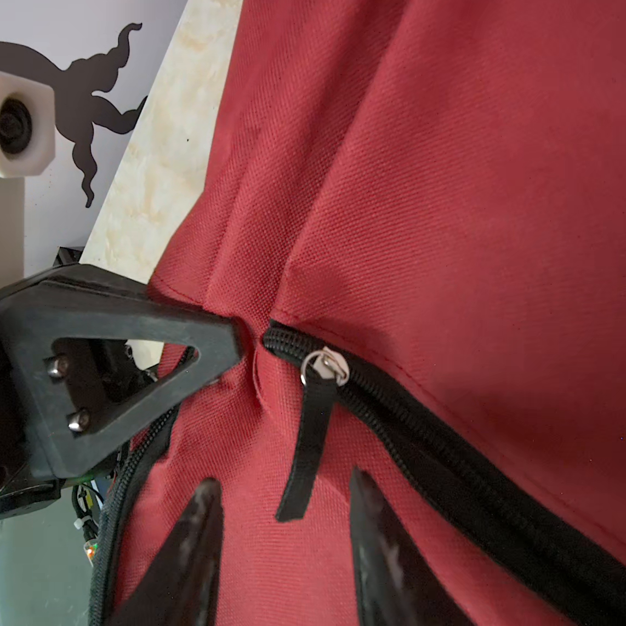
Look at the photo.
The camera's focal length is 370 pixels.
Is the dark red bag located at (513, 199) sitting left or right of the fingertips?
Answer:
right
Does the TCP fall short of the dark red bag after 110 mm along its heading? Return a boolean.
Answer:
false
